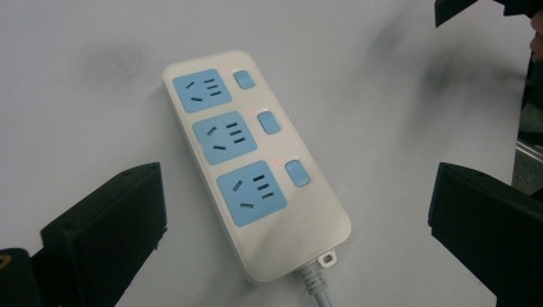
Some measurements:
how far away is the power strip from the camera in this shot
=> I'd say 177 mm.
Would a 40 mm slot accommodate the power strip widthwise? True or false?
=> false
